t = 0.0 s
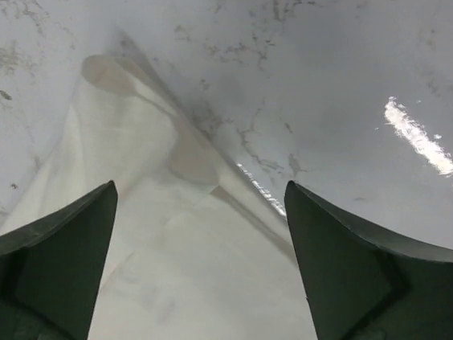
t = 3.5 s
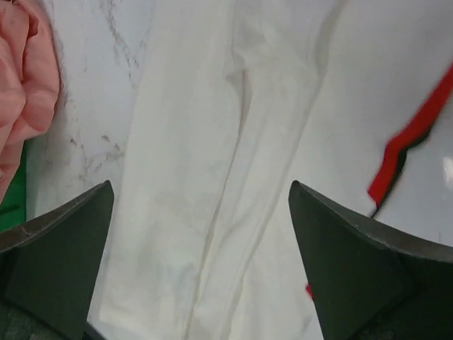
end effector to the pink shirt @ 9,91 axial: 207 millimeters.
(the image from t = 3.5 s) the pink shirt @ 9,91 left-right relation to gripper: Left.
